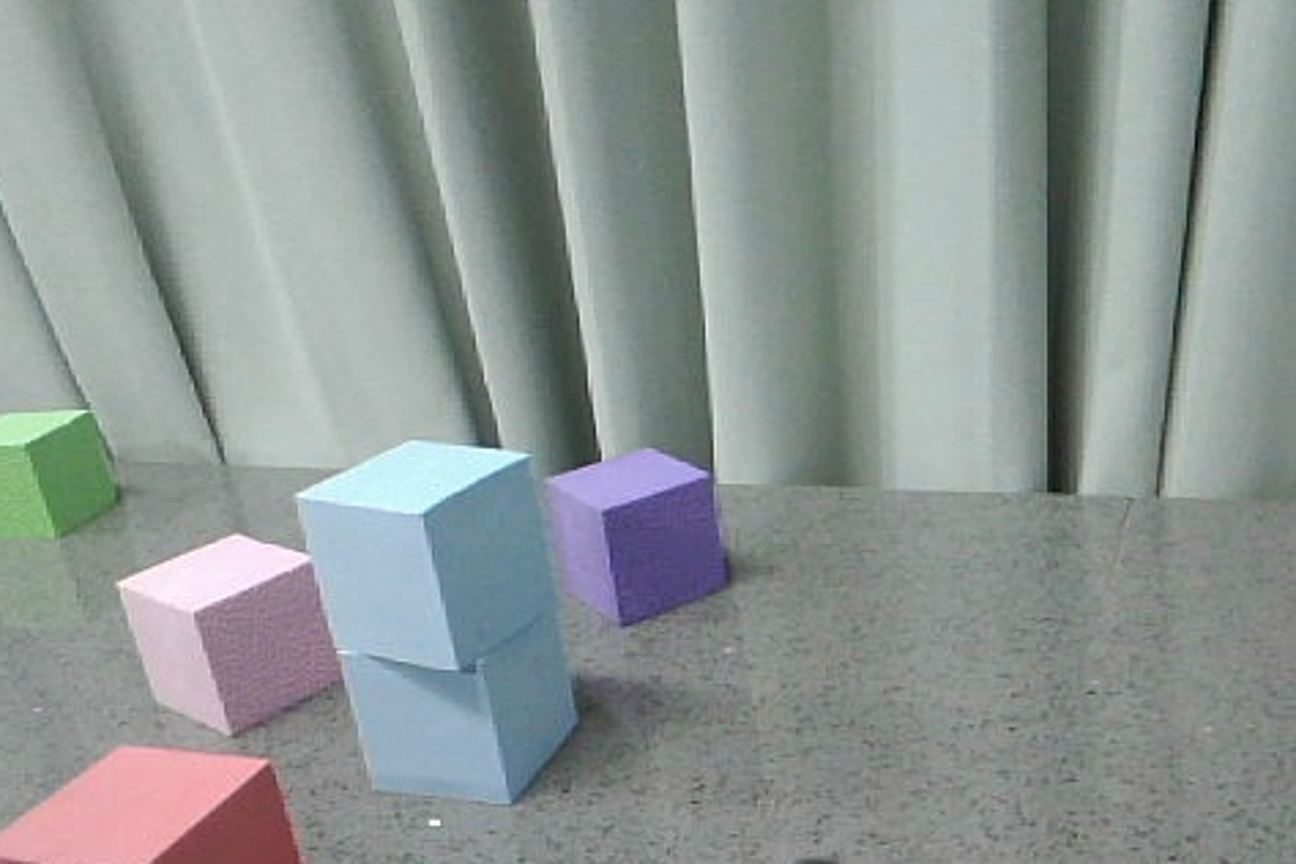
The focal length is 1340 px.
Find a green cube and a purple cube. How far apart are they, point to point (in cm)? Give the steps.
Green cube: at (28, 474), depth: about 79.5 cm
Purple cube: at (630, 515), depth: about 61.4 cm
Offset in the image plane: about 37.1 cm
Depth offset = 79.5 - 61.4 = 18.1 cm
Straight-line distance = sqrt(offset in the image plane^2 + depth offset^2) = sqrt(37.1^2 + 18.1^2) = 41.3 cm
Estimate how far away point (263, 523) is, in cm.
80.2
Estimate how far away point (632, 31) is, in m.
0.728
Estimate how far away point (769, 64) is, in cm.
69.5
